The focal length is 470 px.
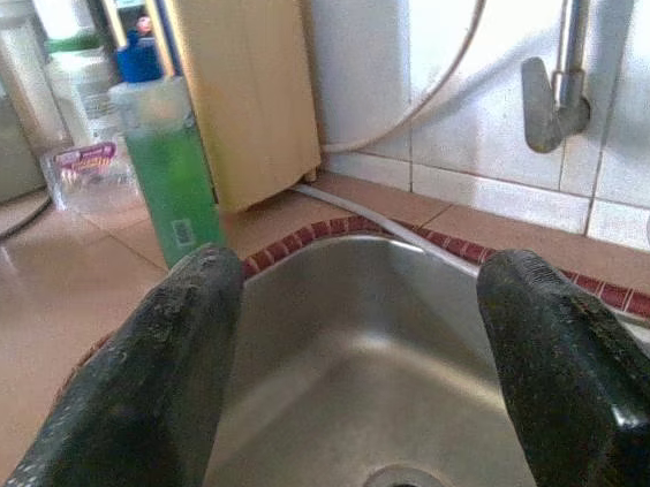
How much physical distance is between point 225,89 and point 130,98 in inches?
4.07

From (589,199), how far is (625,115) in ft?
0.248

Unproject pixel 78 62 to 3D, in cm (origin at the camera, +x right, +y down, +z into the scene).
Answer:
(-32.7, -24.1, 62.2)

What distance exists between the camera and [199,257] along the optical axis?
0.304ft

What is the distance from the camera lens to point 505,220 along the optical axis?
0.457 m

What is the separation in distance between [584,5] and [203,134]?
32.6 cm

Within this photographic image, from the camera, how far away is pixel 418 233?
0.457m

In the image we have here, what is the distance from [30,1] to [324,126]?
54.1 cm

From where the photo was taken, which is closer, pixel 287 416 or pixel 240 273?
pixel 240 273

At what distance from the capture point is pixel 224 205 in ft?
1.599

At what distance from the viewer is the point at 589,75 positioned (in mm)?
357

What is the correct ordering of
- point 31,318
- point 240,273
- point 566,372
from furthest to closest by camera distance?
point 31,318, point 240,273, point 566,372

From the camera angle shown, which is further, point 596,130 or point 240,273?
point 596,130

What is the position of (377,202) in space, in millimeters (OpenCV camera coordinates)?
(58, -47, 525)

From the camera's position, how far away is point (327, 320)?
516mm

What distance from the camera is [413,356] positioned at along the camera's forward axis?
0.499m

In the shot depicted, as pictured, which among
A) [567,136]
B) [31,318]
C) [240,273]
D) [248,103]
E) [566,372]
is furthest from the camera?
[248,103]

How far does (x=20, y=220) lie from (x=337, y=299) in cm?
42.8

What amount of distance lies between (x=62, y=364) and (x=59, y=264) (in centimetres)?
17.6

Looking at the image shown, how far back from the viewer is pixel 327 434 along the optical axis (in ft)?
1.523

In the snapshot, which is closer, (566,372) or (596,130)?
(566,372)

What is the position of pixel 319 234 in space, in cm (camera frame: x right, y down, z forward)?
(-0.6, -1.0, 48.8)

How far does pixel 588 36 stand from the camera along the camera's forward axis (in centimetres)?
34.7
